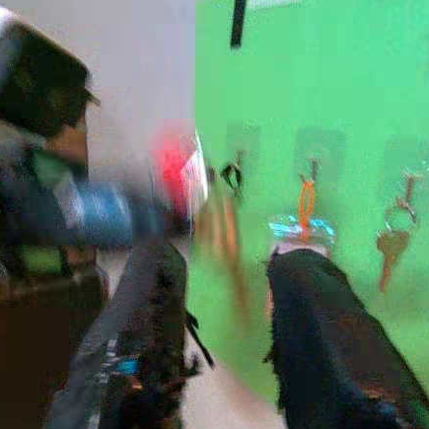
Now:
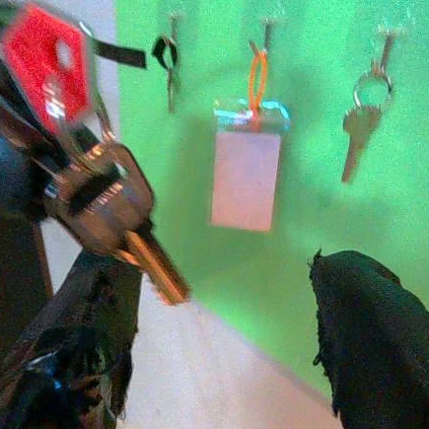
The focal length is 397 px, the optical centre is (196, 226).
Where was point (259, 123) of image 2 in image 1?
[308, 237]
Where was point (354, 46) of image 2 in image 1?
[383, 184]
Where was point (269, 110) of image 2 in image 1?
[316, 227]
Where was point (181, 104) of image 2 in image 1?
[243, 216]
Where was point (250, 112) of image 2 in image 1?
[300, 228]
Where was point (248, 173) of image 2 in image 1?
hidden
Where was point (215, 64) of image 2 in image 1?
[272, 187]
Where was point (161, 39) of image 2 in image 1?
[228, 165]
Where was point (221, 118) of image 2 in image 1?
[276, 230]
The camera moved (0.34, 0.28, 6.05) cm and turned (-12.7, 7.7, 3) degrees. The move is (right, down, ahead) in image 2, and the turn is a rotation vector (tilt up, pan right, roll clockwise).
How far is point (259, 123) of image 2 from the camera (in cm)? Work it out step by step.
Same point in image 1: (308, 237)
Lens distortion: small
With the camera's turn undone = (308, 237) rotated by (12.7, -7.7, -3) degrees = (252, 144)
Parallax in y = 144 - 123 = 21 px
Pixels from centre = 144 - 226 = -82 px
Depth = (focal length · move down - pixels from centre · move ahead) / parallax = (397 · 0.28 - (-82) · 6.05) / 21 = (111.16 - (-496.1)) / 21 = 607.26 / 21 = 28.9 cm
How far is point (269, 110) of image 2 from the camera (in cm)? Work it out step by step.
Same point in image 1: (316, 227)
Lens distortion: small
With the camera's turn undone = (316, 227) rotated by (12.7, -7.7, -3) degrees = (259, 134)
Parallax in y = 134 - 110 = 24 px
Pixels from centre = 134 - 226 = -92 px
Depth = (focal length · move down - pixels from centre · move ahead) / parallax = (397 · 0.28 - (-92) · 6.05) / 24 = (111.16 - (-556.6)) / 24 = 667.76 / 24 = 27.8 cm
